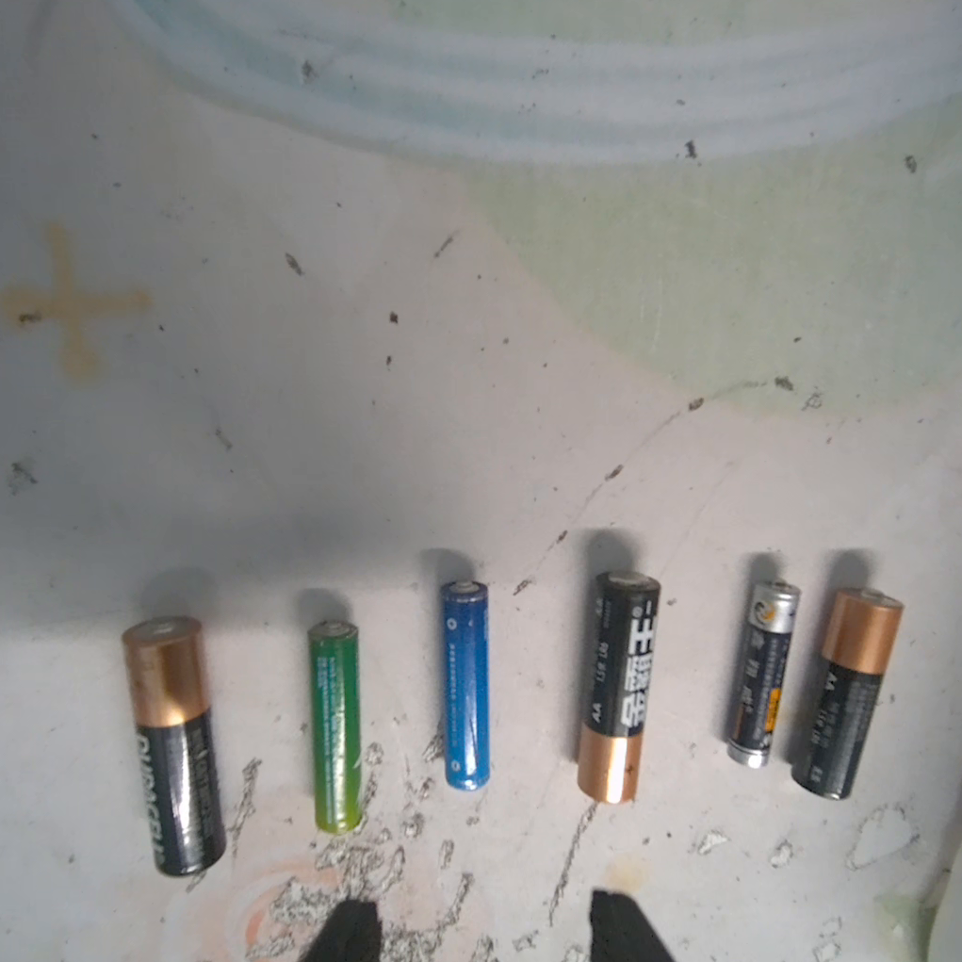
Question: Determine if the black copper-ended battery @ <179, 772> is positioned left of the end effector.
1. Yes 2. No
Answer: 1

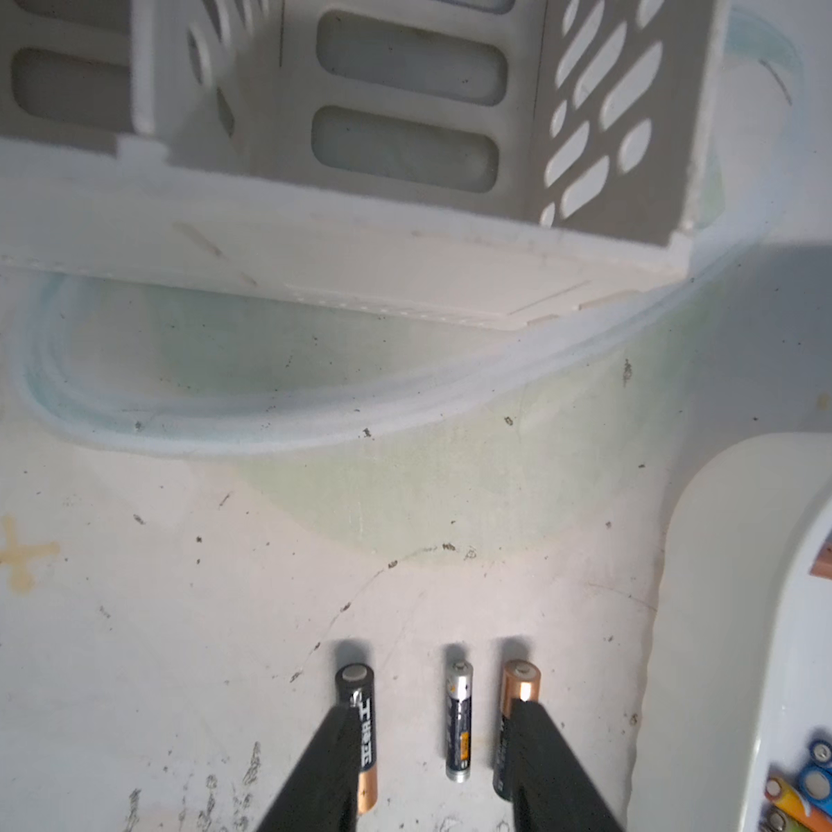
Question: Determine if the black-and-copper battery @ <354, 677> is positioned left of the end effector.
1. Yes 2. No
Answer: 1

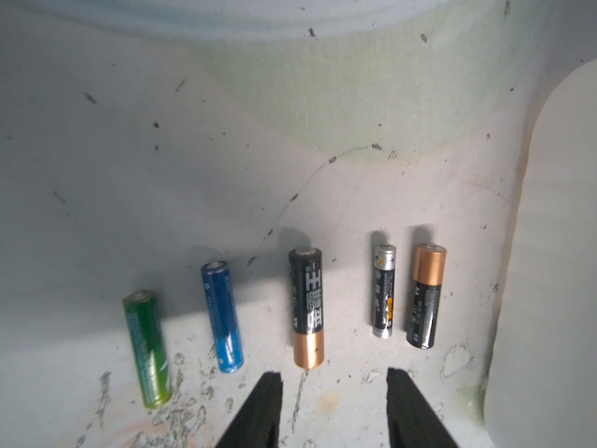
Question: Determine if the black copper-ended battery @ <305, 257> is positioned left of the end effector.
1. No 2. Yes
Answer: 2

